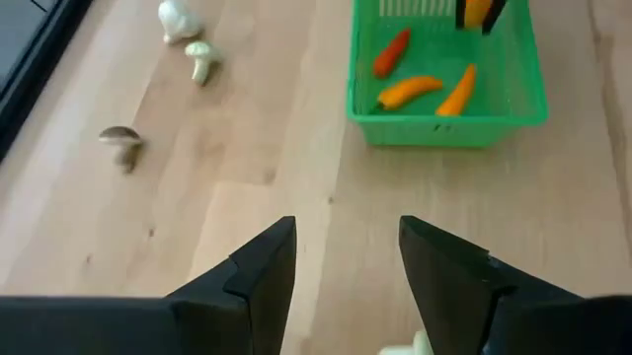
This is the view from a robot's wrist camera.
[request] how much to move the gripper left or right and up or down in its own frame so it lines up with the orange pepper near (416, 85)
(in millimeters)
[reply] Move 65 millimeters to the right and 41 millimeters up.
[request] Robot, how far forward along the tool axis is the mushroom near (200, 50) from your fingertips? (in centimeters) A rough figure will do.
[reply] About 20 centimeters along the axis.
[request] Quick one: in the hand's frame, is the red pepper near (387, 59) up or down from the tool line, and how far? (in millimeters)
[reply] The up/down offset of the red pepper near (387, 59) from the tool axis, in the gripper frame, is 59 millimeters up.
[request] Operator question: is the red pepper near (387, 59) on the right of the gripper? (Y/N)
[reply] Y
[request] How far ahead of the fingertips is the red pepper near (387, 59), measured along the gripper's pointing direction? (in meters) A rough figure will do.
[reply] 0.18 meters or so.
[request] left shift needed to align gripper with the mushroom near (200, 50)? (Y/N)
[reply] Y
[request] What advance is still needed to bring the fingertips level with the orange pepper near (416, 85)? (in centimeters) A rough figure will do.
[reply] Close to 16 centimeters.
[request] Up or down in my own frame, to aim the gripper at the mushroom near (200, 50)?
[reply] In the gripper's frame, pointing straight at the mushroom near (200, 50) requires the gripper to move up.
